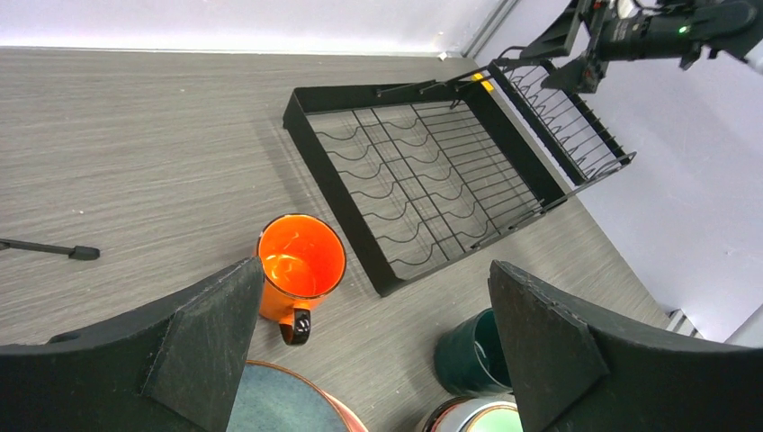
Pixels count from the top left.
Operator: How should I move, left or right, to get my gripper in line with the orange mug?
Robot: Left, that's it.
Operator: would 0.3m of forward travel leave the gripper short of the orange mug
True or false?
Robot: false
